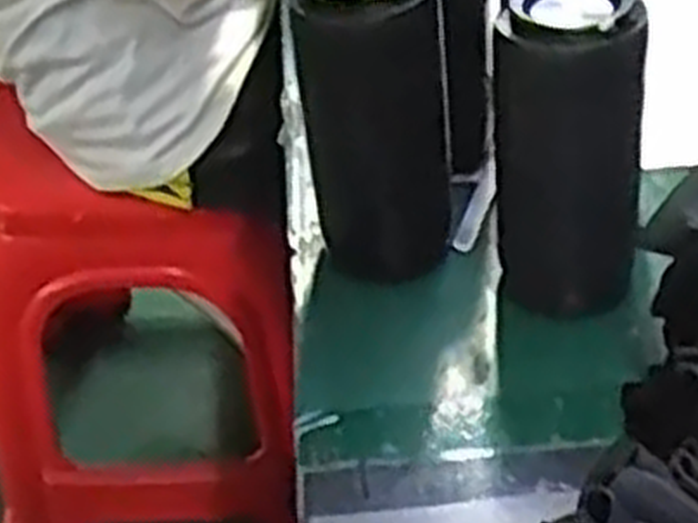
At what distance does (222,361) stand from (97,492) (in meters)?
0.234

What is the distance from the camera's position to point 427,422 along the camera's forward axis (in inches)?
21.57

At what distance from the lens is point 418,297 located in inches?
23.25

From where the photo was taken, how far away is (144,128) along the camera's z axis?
998mm

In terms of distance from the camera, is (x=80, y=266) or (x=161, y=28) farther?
(x=80, y=266)

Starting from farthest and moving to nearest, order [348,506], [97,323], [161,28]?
[97,323]
[161,28]
[348,506]

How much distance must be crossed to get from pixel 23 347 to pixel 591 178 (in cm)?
69.4

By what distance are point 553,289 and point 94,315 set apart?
974mm

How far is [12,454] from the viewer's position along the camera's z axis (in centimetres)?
122.0

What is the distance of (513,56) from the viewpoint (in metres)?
0.512

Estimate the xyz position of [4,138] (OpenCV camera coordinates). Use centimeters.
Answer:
(-27.4, -9.8, 105.8)

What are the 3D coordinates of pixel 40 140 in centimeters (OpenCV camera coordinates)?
(-24.4, -9.6, 105.2)

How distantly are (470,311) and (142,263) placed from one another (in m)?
0.565

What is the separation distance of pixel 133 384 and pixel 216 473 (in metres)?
0.263

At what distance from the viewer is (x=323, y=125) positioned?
55.1cm

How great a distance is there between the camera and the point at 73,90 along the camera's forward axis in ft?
3.242

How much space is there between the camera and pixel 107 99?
987 millimetres

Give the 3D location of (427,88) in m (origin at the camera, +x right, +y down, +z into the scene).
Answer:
(0.033, -0.073, 0.544)

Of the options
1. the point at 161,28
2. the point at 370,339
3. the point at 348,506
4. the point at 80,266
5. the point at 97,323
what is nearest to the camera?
the point at 348,506

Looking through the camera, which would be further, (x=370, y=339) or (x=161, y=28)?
(x=161, y=28)

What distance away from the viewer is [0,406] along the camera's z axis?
117.4 cm

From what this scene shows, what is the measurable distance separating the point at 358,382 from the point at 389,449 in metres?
0.039

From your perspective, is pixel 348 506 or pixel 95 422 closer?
pixel 348 506
